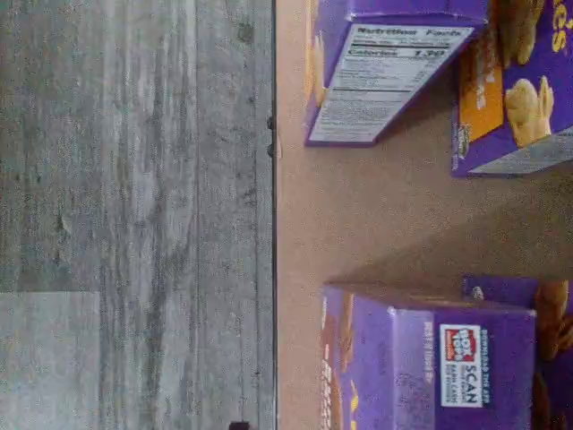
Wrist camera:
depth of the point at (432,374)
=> Its depth is about 16.7 centimetres.
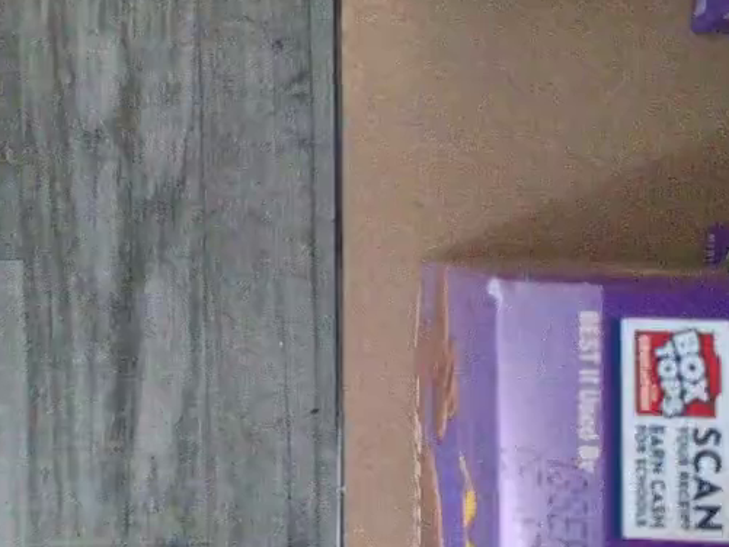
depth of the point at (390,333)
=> Its depth is about 31.3 centimetres.
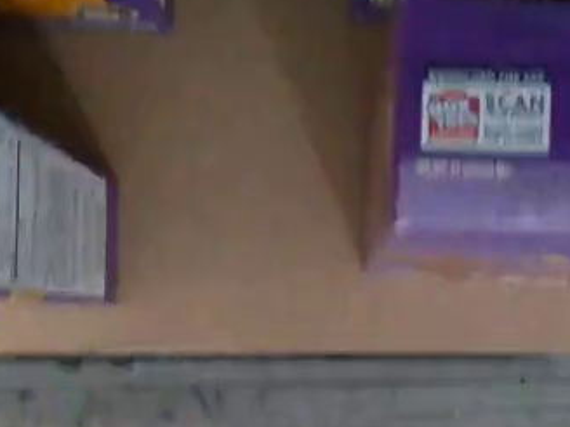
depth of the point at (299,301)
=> Its depth is about 39.9 centimetres.
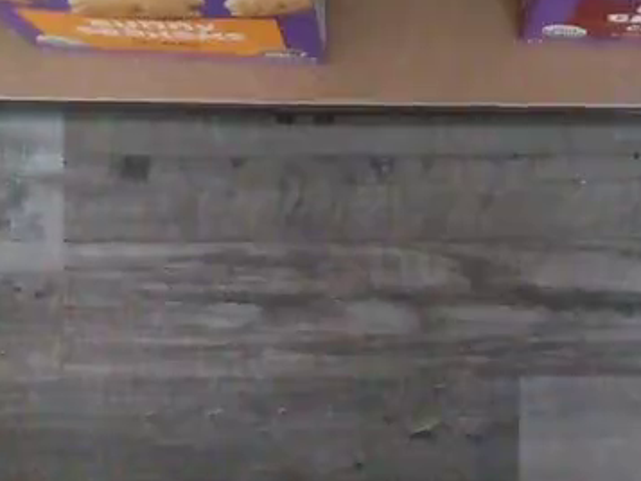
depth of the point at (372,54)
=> Its depth is about 53.5 centimetres.
